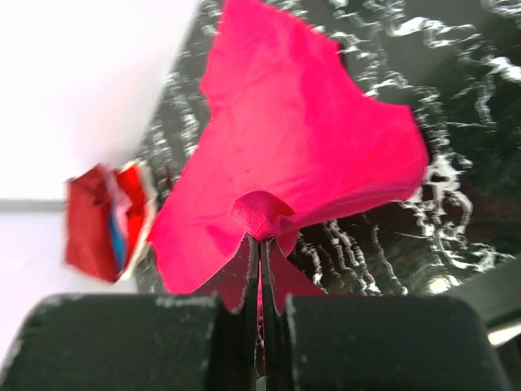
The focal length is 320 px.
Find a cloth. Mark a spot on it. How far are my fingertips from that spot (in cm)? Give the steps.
Where the fingertips would meet: at (260, 240), depth ≈ 14.9 cm
Cloth: at (89, 252), depth ≈ 73.7 cm
Forward = object depth - fingertip depth = 73.7 - 14.9 = 58.8 cm
Right of the fingertips ≈ -40.3 cm
Down from the fingertips ≈ 10.6 cm
Straight-line distance = sqrt(forward^2 + right^2 + down^2) = sqrt(58.8^2 + (-40.3)^2 + 10.6^2) = 72.1 cm
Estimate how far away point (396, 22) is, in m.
0.334
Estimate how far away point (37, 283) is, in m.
0.849
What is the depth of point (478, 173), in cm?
27.4
